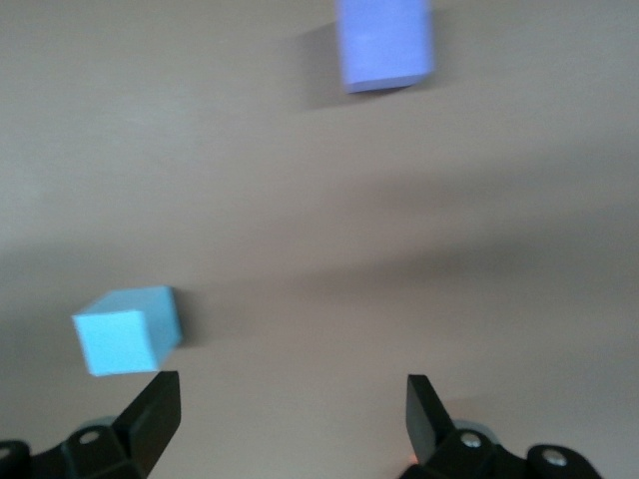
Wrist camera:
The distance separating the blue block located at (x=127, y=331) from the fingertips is 244 millimeters.
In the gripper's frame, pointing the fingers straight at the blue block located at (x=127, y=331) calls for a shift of 162 millimeters left and 42 millimeters down.
